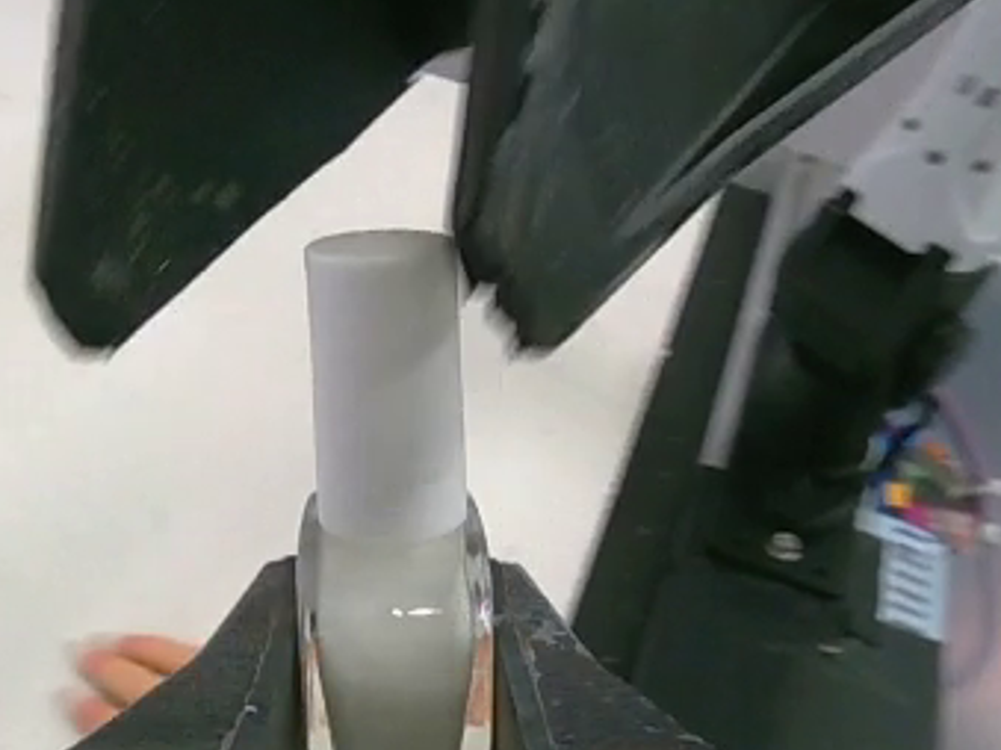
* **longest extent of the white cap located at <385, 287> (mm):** 34
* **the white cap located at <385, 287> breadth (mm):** 15
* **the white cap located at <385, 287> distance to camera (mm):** 114
